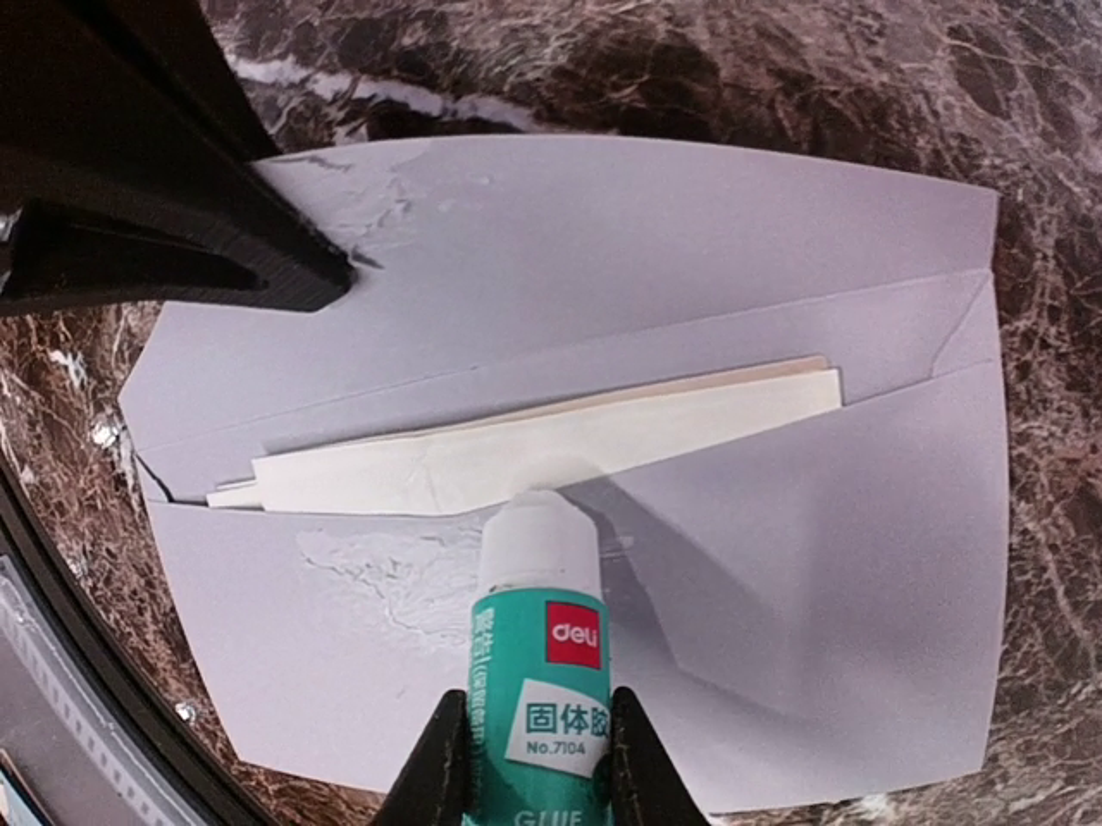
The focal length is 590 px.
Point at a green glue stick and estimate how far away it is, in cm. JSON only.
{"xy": [541, 684], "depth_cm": 7.7}
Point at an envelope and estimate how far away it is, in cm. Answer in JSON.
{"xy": [804, 572], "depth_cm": 10.0}
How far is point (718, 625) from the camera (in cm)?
10.6
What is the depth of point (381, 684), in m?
0.13
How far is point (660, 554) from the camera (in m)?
0.11
